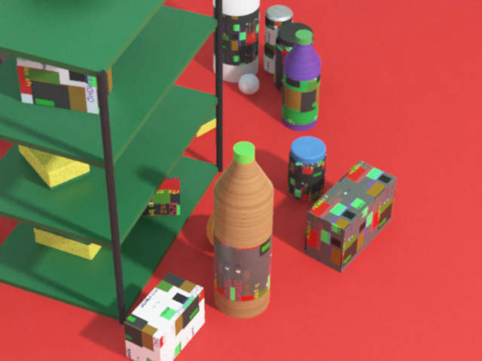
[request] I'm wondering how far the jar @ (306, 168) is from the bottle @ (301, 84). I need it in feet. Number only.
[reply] 0.7
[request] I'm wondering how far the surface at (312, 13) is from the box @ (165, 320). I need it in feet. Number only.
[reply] 3.2
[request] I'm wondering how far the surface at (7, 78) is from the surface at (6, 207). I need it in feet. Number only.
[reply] 0.6
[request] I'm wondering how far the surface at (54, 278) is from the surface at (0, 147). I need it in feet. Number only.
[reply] 1.2
